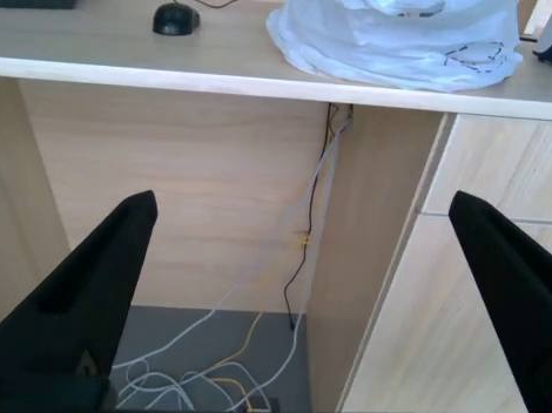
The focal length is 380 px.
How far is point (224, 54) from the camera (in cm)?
42.2
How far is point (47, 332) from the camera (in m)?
0.074
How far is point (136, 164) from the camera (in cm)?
93.8
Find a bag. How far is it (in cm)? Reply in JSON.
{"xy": [431, 45], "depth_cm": 34.3}
